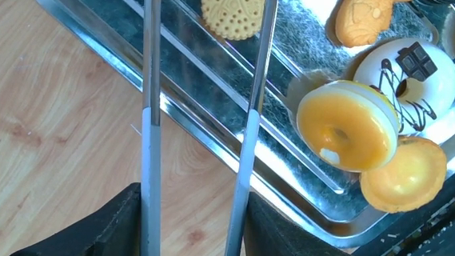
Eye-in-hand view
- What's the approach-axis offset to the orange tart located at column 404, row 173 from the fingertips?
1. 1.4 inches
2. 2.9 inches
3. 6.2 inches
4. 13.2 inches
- 2
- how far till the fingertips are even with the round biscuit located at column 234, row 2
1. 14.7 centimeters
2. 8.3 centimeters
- 1
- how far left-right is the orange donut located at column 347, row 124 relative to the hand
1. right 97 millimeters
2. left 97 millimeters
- 1
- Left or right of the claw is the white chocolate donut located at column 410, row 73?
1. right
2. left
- 1
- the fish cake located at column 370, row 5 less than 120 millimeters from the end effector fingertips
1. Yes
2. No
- 2
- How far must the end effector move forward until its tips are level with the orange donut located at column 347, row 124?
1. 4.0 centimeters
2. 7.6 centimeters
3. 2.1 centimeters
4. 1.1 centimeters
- 2
